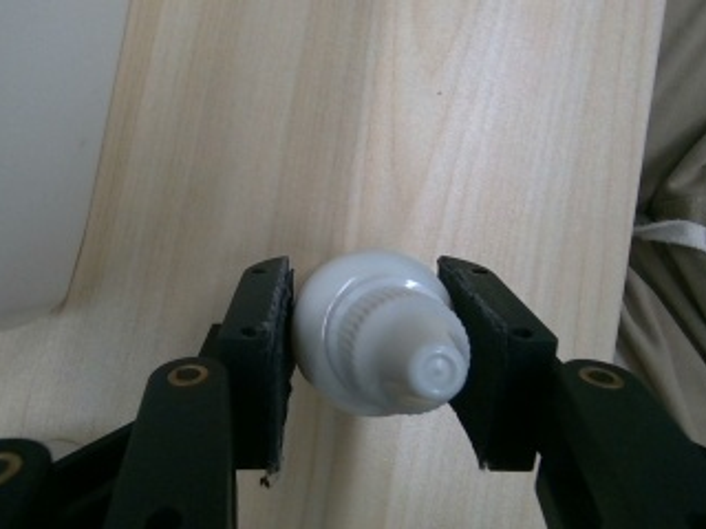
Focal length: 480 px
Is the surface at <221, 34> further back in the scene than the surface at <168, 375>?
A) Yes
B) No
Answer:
A
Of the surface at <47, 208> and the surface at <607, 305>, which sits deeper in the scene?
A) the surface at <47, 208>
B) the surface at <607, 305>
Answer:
B
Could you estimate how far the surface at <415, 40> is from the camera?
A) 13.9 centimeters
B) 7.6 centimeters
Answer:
A
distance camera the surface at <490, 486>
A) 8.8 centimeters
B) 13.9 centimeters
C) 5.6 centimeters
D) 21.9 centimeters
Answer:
B
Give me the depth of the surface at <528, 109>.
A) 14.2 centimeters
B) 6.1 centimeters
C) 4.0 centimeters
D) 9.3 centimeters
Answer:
A
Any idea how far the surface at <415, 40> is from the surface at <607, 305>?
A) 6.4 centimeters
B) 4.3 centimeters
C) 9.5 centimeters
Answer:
C
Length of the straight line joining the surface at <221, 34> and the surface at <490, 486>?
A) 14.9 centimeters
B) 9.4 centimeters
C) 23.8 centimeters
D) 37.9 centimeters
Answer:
A
